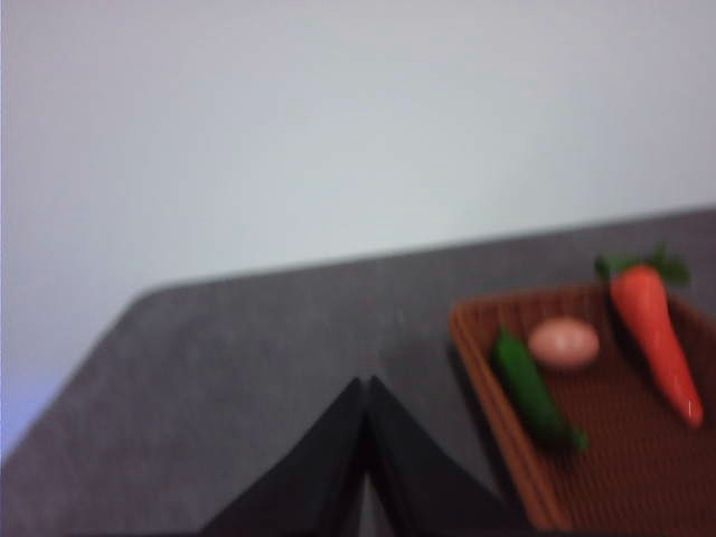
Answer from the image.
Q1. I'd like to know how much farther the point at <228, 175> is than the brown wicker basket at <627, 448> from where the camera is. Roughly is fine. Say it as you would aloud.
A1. Thirty-six centimetres.

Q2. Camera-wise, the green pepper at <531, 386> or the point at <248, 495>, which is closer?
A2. The point at <248, 495>.

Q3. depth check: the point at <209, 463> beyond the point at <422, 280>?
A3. Nope.

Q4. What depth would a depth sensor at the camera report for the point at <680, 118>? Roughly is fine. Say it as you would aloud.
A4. Seventy-three centimetres.

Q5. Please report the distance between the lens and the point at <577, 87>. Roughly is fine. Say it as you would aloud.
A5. Seventy-one centimetres.

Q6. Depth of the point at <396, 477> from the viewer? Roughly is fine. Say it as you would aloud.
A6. Eight centimetres.

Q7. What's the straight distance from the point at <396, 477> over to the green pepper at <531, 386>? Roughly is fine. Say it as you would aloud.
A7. Thirty-five centimetres.

